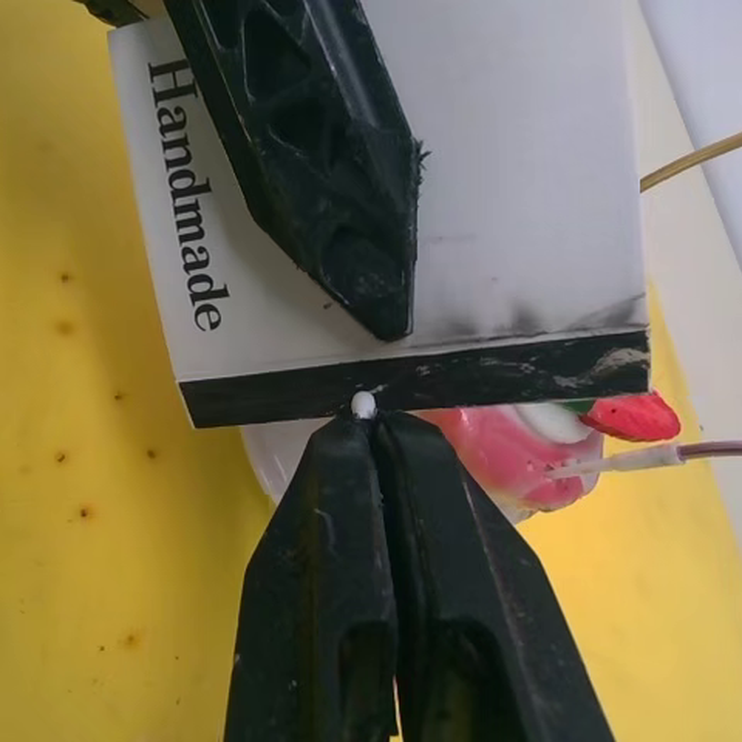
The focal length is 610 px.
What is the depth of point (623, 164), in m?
0.088
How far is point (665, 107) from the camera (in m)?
0.605
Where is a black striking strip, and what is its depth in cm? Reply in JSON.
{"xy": [602, 364], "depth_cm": 9.3}
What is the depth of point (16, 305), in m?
0.158
